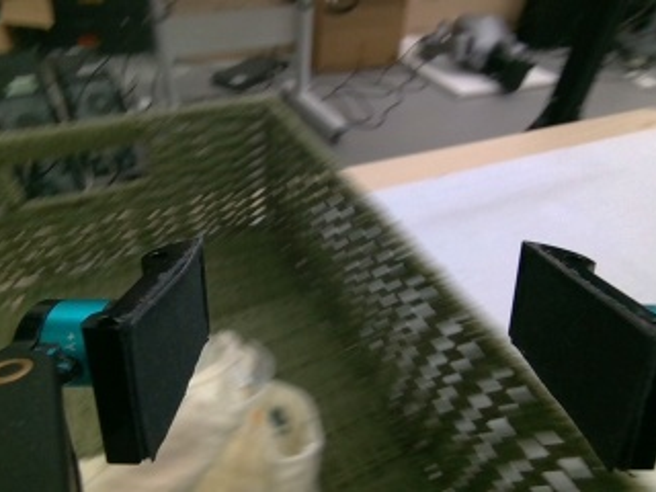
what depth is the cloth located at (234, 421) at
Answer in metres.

0.232 metres

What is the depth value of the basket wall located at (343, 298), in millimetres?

280 millimetres

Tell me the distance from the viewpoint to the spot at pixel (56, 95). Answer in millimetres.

1329 millimetres

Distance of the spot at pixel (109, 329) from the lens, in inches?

2.5 inches

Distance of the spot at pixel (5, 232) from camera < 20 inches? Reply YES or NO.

YES

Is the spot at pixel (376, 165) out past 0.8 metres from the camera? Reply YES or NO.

NO

